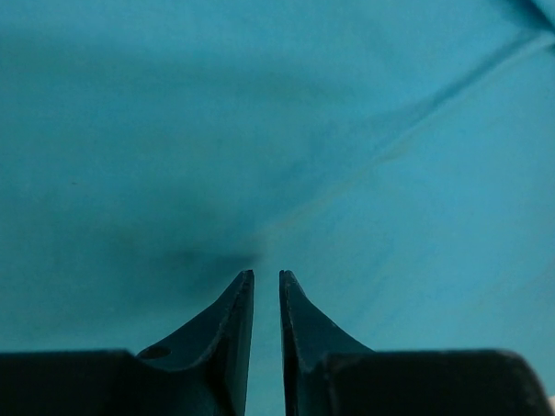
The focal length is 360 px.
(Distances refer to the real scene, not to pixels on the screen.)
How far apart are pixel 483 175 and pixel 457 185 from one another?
0.069 ft

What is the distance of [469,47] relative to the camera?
0.579ft

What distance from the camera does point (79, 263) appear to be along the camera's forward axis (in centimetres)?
13.9

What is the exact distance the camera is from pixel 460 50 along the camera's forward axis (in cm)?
17.5

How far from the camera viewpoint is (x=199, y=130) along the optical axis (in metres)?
0.142

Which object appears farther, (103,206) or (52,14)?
(103,206)

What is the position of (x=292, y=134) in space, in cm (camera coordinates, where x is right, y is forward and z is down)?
(0.7, 15.6, -3.2)

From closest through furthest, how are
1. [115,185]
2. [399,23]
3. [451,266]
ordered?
[115,185] → [399,23] → [451,266]

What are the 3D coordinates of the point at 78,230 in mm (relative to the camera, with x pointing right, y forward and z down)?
(-75, 136, 9)

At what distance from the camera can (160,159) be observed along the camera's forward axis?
14.0 cm

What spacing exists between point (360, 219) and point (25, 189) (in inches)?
5.62

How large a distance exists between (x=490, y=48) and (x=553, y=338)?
10.27 inches

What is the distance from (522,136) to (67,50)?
0.768 ft

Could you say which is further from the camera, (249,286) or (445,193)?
(445,193)

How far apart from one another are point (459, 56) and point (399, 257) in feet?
0.358

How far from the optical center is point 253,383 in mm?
189

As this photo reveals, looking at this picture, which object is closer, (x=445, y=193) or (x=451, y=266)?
(x=445, y=193)

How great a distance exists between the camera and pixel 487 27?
177 millimetres

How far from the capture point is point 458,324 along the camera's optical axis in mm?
240

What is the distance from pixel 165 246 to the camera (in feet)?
0.493

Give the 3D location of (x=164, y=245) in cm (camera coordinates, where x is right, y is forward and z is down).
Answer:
(-4.7, 15.0, 1.6)

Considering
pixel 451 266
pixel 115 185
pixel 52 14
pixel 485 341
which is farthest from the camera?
pixel 485 341

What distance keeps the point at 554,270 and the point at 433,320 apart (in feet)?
0.395
